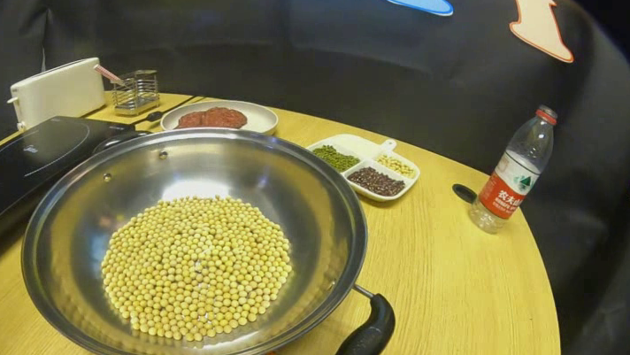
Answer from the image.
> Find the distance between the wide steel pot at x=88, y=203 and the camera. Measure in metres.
0.201 metres
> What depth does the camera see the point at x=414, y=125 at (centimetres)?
59.6 centimetres
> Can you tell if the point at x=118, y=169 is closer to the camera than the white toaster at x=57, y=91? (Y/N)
Y
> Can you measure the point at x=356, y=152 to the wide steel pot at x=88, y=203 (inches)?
15.1 inches
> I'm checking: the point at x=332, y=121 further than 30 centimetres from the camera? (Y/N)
Y
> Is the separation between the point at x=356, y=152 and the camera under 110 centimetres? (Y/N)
Y
